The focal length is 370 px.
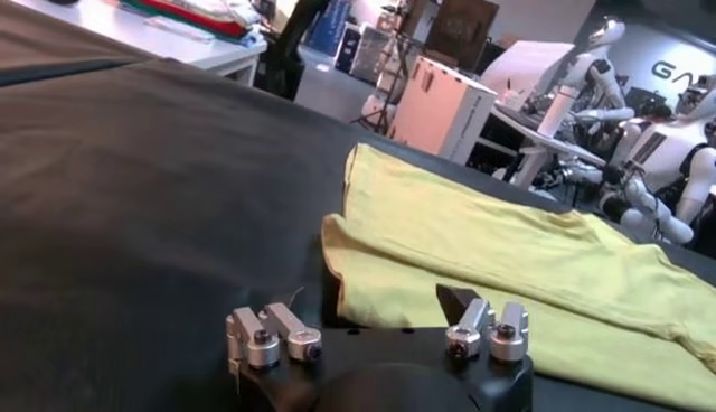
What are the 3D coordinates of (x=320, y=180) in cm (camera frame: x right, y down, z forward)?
(-4.1, -2.8, 39.0)

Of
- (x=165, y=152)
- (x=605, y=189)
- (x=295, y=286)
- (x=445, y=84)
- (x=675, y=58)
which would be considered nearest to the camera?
(x=295, y=286)

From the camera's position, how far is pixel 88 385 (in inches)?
5.94

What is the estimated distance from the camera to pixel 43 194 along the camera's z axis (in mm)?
231

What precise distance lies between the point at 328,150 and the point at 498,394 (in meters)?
0.37

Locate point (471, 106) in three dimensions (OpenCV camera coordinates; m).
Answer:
(0.371, -0.330, 1.205)

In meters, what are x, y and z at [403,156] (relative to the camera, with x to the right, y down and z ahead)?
(0.068, -0.078, 0.561)

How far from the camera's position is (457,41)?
209.1 centimetres

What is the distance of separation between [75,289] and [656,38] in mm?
8942

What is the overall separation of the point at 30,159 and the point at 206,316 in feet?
0.60

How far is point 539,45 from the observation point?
2.55 meters

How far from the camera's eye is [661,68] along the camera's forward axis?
261.88 inches

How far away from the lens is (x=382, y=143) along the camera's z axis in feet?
1.89

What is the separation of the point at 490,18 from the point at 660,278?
6.220ft

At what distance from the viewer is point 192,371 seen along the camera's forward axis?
0.17 metres

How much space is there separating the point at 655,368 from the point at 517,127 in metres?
1.30

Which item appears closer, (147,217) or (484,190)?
(147,217)

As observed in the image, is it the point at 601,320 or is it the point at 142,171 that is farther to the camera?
the point at 601,320

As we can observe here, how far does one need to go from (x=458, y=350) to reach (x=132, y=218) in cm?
21.7

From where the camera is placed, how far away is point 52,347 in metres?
0.16

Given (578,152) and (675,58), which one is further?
(675,58)

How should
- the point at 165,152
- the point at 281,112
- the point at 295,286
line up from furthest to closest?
the point at 281,112 > the point at 165,152 > the point at 295,286

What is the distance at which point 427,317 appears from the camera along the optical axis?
0.27m
